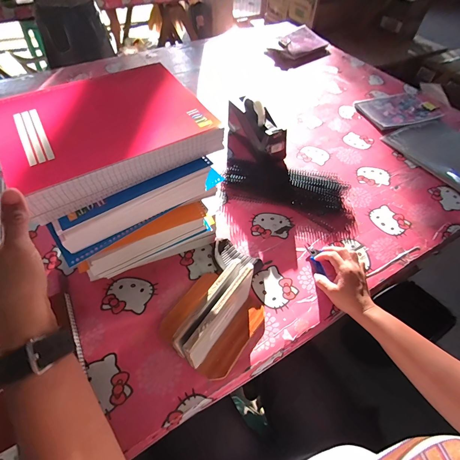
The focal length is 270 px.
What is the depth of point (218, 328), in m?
0.37
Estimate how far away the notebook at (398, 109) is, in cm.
87.5
